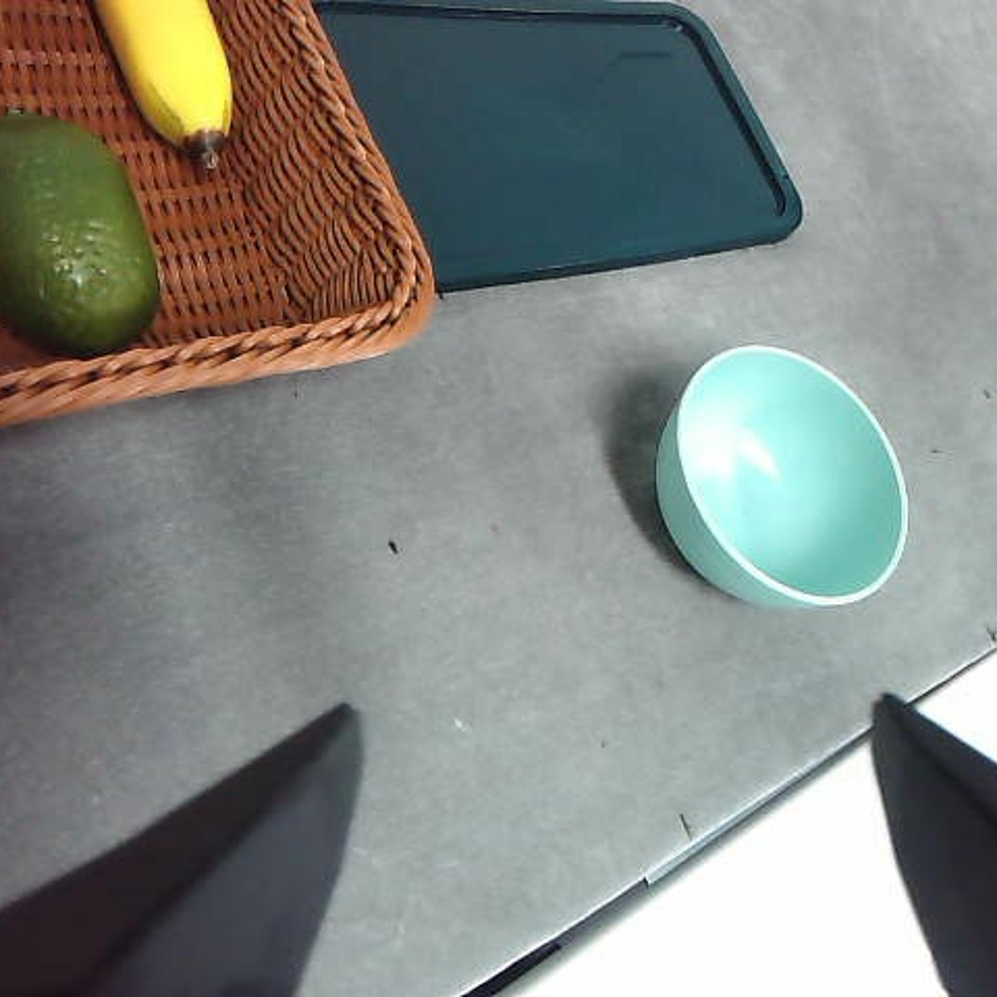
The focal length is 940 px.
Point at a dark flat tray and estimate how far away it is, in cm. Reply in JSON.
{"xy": [545, 136], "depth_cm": 48.5}
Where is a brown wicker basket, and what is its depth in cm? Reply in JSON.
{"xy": [295, 273], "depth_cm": 36.9}
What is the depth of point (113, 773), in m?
0.291
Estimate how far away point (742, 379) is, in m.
0.430
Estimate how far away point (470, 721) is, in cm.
35.0
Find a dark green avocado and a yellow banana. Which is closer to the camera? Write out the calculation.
Dark green avocado: pixel (55, 231), depth ≈ 28.5 cm
Yellow banana: pixel (171, 69), depth ≈ 34.2 cm
Compare the depths: 28.5 < 34.2
Closer: dark green avocado
